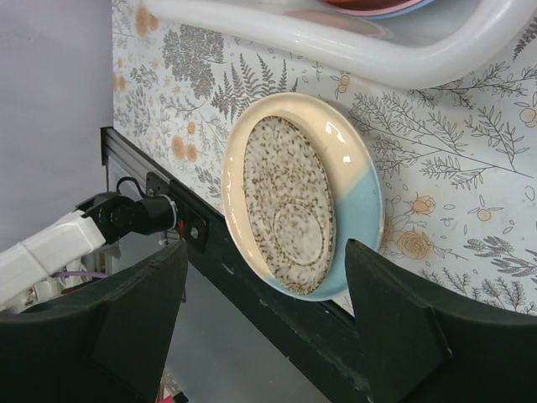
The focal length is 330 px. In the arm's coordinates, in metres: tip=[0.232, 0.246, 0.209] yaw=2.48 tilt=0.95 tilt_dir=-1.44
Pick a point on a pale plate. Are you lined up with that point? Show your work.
Pale plate: pixel (341, 151)
Spot straight below the gripper: (427, 187)
Gap right in the image ≈ -0.056 m
Gap up in the image ≈ 0.029 m
Image right, in the arm's axes = (cos(yaw), sin(yaw)) = (cos(2.48), sin(2.48)) = (-0.789, 0.614)
Image up, in the arm's axes = (-sin(yaw), cos(yaw)) = (-0.614, -0.789)
Move = gap right · image right + gap up · image up = -0.056 · (-0.789, 0.614) + 0.029 · (-0.614, -0.789) = (0.026, -0.057) m
New position = tip + move = (0.232, 0.246) + (0.026, -0.057) = (0.258, 0.189) m
Length of the move = √(0.026² + (-0.057)²) = 0.063 m
Lined up (within 0.02 m)? 0.063 ≥ 0.02, so no
